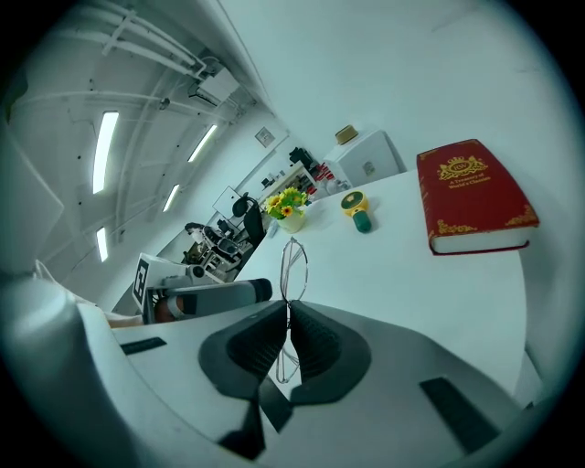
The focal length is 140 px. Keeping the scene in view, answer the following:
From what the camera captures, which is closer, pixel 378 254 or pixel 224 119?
pixel 378 254

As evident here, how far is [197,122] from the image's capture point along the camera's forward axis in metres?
2.865

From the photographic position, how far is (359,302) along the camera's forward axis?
21.8 centimetres

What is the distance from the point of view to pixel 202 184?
16.017ft

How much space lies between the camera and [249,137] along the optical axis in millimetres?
4234

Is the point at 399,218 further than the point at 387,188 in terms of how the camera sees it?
No

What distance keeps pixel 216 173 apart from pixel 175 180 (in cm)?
154.6

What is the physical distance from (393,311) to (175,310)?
28.3cm

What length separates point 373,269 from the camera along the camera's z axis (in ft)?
0.790

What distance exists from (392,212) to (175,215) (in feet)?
23.622

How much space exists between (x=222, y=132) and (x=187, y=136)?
1.372 m

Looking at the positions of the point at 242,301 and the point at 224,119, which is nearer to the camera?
the point at 242,301

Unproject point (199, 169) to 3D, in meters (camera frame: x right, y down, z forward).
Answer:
(-3.566, -2.484, 4.573)

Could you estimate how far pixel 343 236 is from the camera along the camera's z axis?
1.198ft

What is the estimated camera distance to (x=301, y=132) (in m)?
2.308

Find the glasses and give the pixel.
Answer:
(292, 266)

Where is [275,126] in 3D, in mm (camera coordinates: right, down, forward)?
(-543, -3693, 4110)

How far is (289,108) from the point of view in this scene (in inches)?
65.70
